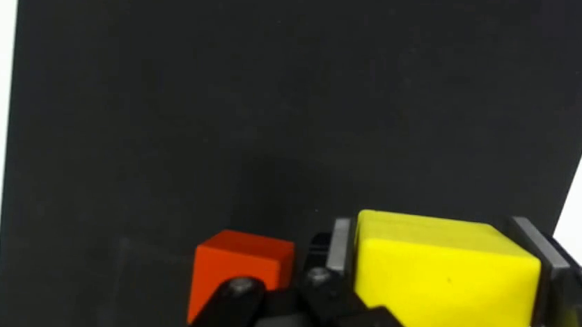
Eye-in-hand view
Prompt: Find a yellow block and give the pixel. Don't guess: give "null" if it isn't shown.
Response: (445, 285)

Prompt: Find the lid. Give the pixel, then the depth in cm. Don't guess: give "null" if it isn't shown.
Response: null

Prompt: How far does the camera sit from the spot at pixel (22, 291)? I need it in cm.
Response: 39.3 cm

